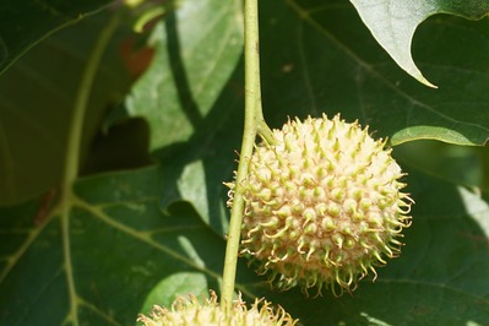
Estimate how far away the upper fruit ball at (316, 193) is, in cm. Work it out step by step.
Opposite edges: (337, 114), (337, 293)
Real size: about 2.3 cm
Size in pixels = 293 - 114 = 179 px
Focal length: about 2530 px
Depth = focal length * real size / size in pixels = 2530 * 2.3 / 179 = 32.5 cm
